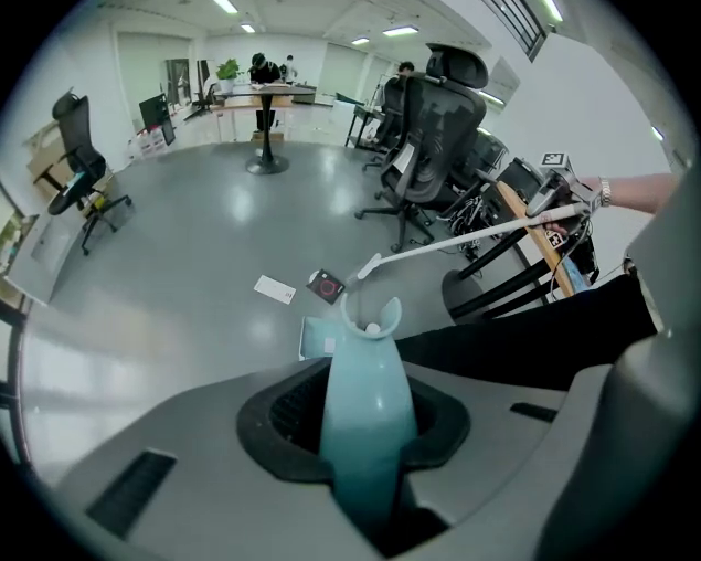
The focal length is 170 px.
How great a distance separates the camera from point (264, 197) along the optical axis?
1149mm

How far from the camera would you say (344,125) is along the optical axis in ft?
7.531

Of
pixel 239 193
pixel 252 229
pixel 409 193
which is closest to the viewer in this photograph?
pixel 409 193

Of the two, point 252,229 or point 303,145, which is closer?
point 252,229

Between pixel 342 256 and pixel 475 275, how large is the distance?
133.2 centimetres

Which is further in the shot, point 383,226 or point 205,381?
point 383,226

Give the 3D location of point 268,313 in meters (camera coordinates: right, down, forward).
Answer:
(-0.407, 0.164, 0.779)

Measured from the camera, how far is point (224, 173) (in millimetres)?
1176

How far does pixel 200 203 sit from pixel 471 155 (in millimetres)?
3098

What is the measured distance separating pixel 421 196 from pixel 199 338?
4.504ft

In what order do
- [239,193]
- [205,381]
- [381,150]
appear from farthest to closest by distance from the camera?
1. [381,150]
2. [239,193]
3. [205,381]

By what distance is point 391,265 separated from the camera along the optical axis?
1.160 m

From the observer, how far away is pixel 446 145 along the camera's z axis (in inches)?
24.26

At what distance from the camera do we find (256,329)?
72.4 cm

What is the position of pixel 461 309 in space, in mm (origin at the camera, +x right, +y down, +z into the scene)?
(793, 210, 1058)

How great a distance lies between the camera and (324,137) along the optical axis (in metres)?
2.194

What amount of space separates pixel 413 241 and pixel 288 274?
1.039m

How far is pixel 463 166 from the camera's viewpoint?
5.599ft

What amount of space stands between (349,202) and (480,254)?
1.553 meters

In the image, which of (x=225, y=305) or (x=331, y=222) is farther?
(x=331, y=222)

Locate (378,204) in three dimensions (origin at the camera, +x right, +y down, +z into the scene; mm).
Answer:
(261, -715, 1486)

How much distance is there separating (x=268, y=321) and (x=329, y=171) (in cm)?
158.6

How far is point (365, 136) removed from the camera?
236.8 centimetres
